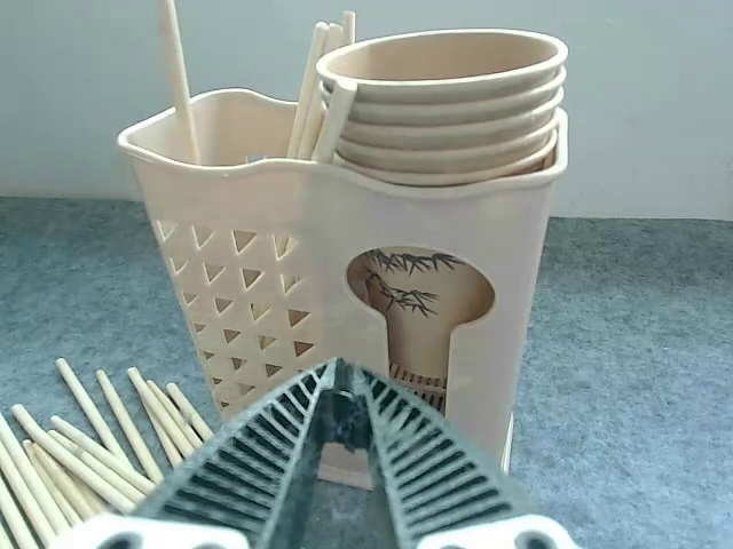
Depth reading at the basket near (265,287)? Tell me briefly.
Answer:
Close to 188 millimeters.
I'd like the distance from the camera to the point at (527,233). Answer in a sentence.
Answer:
The camera is 151 millimeters from the point at (527,233).
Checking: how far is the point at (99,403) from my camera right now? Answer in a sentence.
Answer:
It's roughly 289 millimeters from the lens.
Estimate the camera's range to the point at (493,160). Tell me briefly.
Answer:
141 millimeters from the camera.
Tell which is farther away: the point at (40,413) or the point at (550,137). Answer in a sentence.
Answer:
The point at (40,413), it's more distant.
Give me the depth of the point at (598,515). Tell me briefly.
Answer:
Roughly 224 millimeters from the viewpoint.
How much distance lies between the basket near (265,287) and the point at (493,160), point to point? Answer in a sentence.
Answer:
I'd say 93 millimeters.
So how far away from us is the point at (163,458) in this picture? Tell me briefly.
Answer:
Around 257 millimeters.
